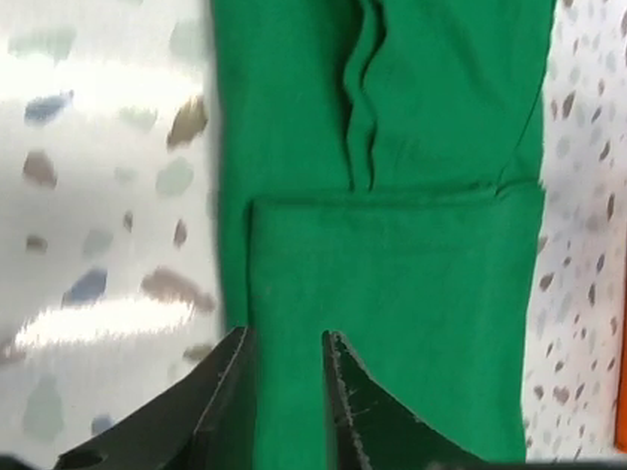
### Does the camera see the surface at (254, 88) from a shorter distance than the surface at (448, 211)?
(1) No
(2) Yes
(2)

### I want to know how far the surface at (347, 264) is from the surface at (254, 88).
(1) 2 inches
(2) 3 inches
(2)

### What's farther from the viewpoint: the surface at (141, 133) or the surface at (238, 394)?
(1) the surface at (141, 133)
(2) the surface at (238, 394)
(1)

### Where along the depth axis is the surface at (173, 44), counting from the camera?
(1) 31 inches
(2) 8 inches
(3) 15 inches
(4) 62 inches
(2)

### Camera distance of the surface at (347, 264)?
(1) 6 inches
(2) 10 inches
(2)

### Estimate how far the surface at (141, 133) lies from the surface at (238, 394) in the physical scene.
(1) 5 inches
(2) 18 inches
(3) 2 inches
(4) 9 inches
(1)

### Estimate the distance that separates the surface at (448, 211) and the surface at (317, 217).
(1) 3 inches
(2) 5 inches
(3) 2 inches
(1)

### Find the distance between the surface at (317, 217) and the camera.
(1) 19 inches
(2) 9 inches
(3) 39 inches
(2)

